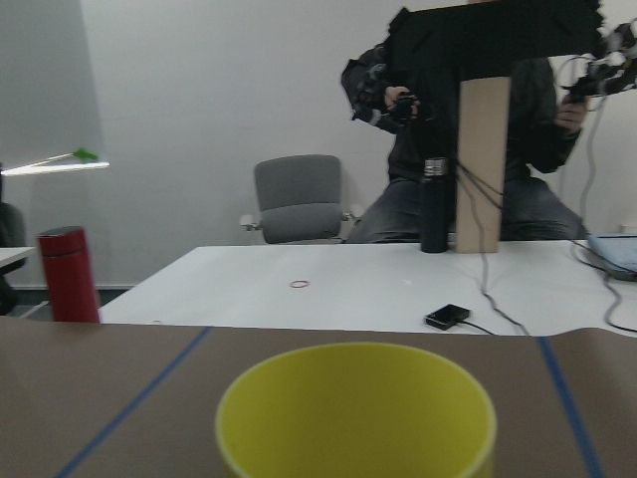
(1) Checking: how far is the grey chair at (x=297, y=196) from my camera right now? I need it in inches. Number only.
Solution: 86.8
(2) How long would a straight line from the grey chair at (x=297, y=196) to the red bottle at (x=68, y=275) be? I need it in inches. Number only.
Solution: 62.2
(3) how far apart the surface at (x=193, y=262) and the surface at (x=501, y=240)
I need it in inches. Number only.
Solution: 30.9
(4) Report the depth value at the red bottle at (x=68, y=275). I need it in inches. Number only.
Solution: 26.3
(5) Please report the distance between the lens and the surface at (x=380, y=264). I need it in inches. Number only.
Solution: 41.6
